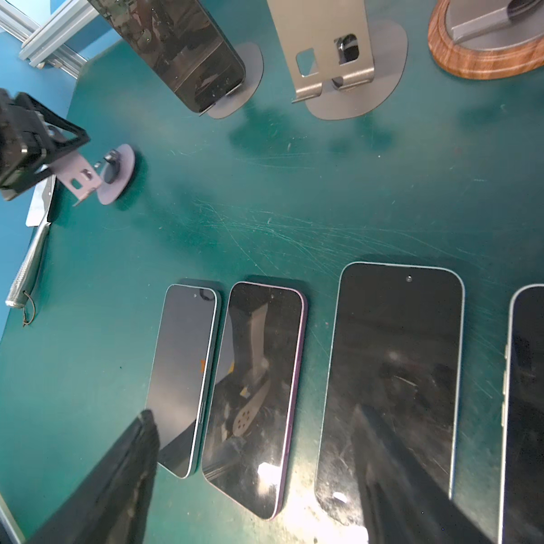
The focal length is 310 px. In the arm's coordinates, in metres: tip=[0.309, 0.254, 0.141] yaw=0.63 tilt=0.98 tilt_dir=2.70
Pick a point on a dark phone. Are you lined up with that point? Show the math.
Dark phone: pixel (244, 459)
Going straight down, the gripper lands at: (359, 396)
Offset right in the image ≈ -0.090 m
Offset up in the image ≈ -0.044 m
Image right, in the arm's axes = (cos(yaw), sin(yaw)) = (cos(0.63), sin(0.63)) = (0.808, 0.589)
Image up, in the arm's axes = (-sin(yaw), cos(yaw)) = (-0.589, 0.808)
Move = offset right × image right + offset up × image up = -0.090 × (0.808, 0.589) + (-0.044) × (-0.589, 0.808) = (-0.047, -0.089) m
New position = tip + move = (0.309, 0.254) + (-0.047, -0.089) = (0.262, 0.165) m
Length of the move = √((-0.047)² + (-0.089)²) = 0.101 m
Lined up (within 0.02 m)? 0.101 ≥ 0.02, so no
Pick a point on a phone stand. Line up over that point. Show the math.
Phone stand: pixel (344, 53)
Going straight down, the gripper lands at: (359, 396)
Offset right in the image ≈ 0.029 m, after correcting for the viewing angle (in raw pixels, the point is left of the landing spot)
Offset up in the image ≈ 0.205 m
Image right, in the arm's axes = (cos(yaw), sin(yaw)) = (cos(0.63), sin(0.63)) = (0.808, 0.589)
Image up, in the arm's axes = (-sin(yaw), cos(yaw)) = (-0.589, 0.808)
Move = offset right × image right + offset up × image up = 0.029 × (0.808, 0.589) + 0.205 × (-0.589, 0.808) = (-0.097, 0.183) m
New position = tip + move = (0.309, 0.254) + (-0.097, 0.183) = (0.212, 0.437) m
Length of the move = √((-0.097)² + 0.183²) = 0.207 m
Lined up to begin with (within 0.02 m)? 0.207 ≥ 0.02, so no
